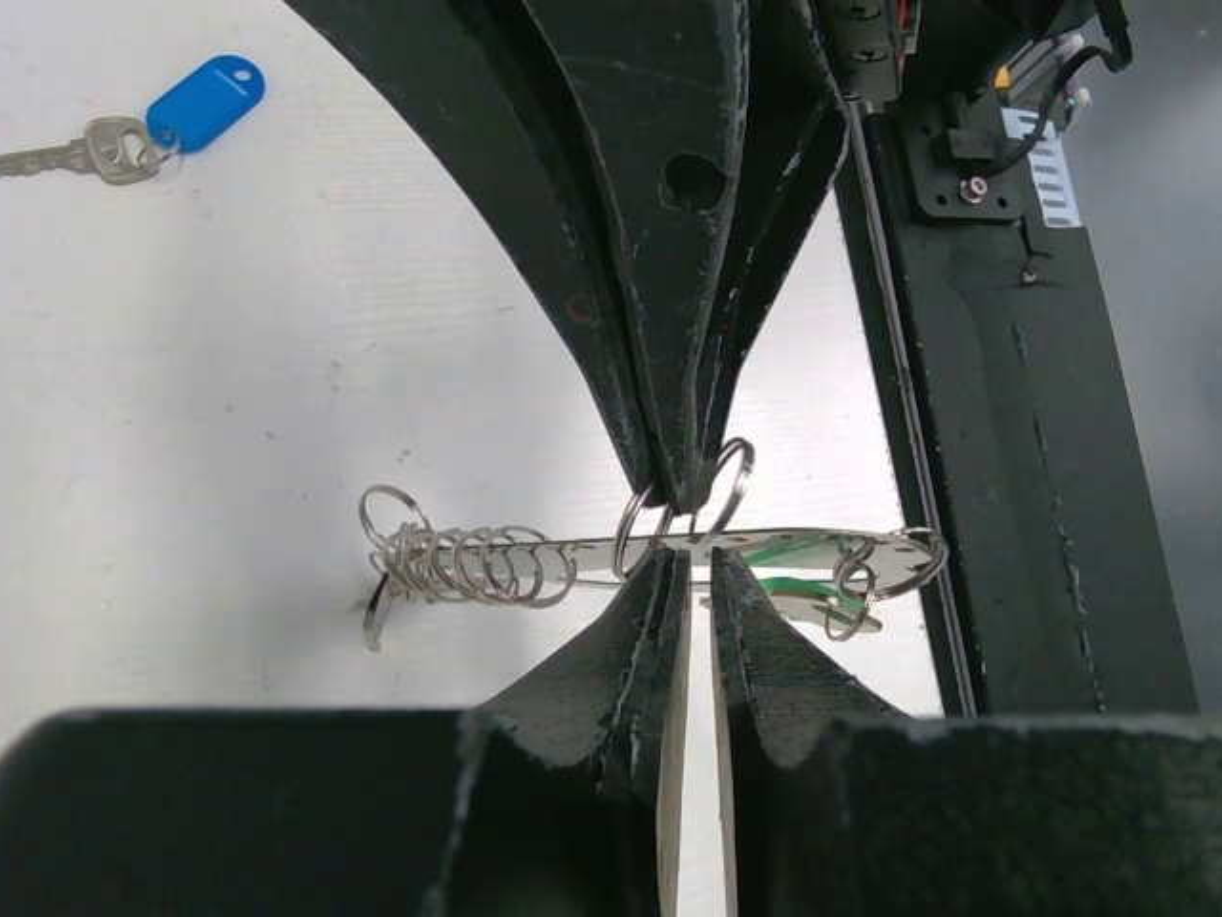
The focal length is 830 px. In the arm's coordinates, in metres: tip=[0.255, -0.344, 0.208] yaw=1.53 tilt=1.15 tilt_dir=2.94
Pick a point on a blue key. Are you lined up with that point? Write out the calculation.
Blue key: pixel (216, 94)
Going straight down, the gripper lands at: (544, 622)
Offset right in the image ≈ -0.137 m
Offset up in the image ≈ 0.195 m
Image right, in the arm's axes = (cos(yaw), sin(yaw)) = (cos(1.53), sin(1.53)) = (0.041, 0.999)
Image up, in the arm's axes = (-sin(yaw), cos(yaw)) = (-0.999, 0.041)
Move = offset right × image right + offset up × image up = -0.137 × (0.041, 0.999) + 0.195 × (-0.999, 0.041) = (-0.200, -0.129) m
Goal = tip + move = (0.255, -0.344) + (-0.200, -0.129) = (0.055, -0.473) m
Length of the move = √((-0.200)² + (-0.129)²) = 0.238 m
Lined up (within 0.02 m)? 0.238 ≥ 0.02, so no
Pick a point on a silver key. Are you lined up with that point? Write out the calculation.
Silver key: pixel (92, 153)
Going straight down, the gripper lands at: (544, 622)
Offset right in the image ≈ -0.174 m
Offset up in the image ≈ 0.163 m
Image right, in the arm's axes = (cos(yaw), sin(yaw)) = (cos(1.53), sin(1.53)) = (0.041, 0.999)
Image up, in the arm's axes = (-sin(yaw), cos(yaw)) = (-0.999, 0.041)
Move = offset right × image right + offset up × image up = -0.174 × (0.041, 0.999) + 0.163 × (-0.999, 0.041) = (-0.170, -0.167) m
Goal = tip + move = (0.255, -0.344) + (-0.170, -0.167) = (0.085, -0.511) m
Length of the move = √((-0.170)² + (-0.167)²) = 0.238 m
Lined up (within 0.02 m)? 0.238 ≥ 0.02, so no
